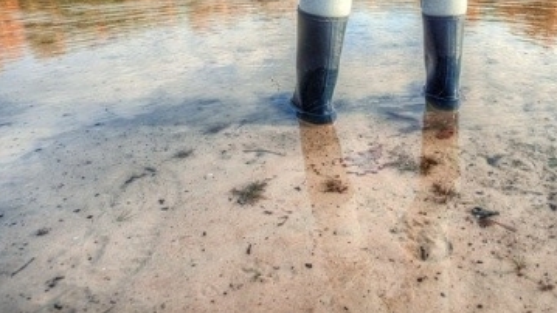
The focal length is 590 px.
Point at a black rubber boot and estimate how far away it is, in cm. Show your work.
Position in the image: (317, 65)
Opposite edges: (312, 123), (321, 17)
Size in pixels = sqrt((321 - 312)^2 + (123 - 17)^2) = 106 px
Real size: about 27.0 cm
Depth = focal length * real size / size in pixels = 590 * 27.0 / 106 = 150.3 cm
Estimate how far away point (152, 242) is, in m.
1.022
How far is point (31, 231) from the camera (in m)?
1.046
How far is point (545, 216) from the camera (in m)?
1.091
